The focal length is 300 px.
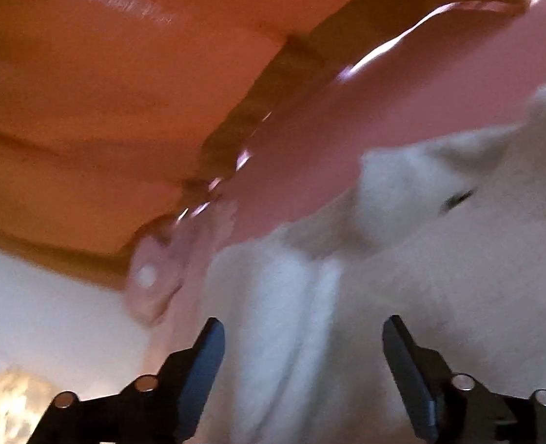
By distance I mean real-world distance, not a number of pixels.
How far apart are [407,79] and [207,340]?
254 mm

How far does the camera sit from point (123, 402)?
67 mm

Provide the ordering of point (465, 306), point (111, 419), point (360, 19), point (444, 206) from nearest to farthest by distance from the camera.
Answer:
point (111, 419) < point (465, 306) < point (444, 206) < point (360, 19)

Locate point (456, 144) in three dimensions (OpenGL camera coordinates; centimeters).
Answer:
(11.4, 5.2, -16.0)

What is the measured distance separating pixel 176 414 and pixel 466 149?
0.649ft

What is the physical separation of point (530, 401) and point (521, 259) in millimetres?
88

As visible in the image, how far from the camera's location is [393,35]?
0.829 ft

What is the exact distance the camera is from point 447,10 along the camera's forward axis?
202 mm

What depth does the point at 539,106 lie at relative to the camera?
11.7 centimetres

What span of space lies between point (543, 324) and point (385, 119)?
200 millimetres

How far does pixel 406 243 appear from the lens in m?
0.179

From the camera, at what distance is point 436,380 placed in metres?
0.070

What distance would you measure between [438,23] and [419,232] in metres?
0.212

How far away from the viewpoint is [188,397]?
0.077 m

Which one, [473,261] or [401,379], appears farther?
[473,261]

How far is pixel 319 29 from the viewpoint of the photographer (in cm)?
25.8

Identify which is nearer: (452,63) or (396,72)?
(452,63)

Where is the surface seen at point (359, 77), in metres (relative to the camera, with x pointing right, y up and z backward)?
(0.090, 0.160, -0.293)

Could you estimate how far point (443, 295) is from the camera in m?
0.143

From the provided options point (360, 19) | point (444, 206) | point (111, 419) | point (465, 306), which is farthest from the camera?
point (360, 19)

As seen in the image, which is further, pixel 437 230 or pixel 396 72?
pixel 396 72

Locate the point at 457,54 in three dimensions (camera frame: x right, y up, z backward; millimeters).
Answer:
(144, 141, -182)

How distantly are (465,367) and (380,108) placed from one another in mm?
219
